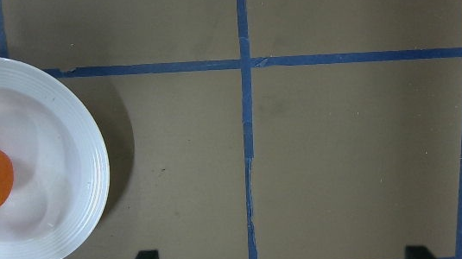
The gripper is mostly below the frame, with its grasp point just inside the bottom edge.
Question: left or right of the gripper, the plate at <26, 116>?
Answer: Left

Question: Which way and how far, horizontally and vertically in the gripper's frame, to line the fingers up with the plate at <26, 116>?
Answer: 9.5 inches left, then 1.0 inches up

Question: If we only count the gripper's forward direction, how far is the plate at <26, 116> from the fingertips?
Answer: 9.9 inches

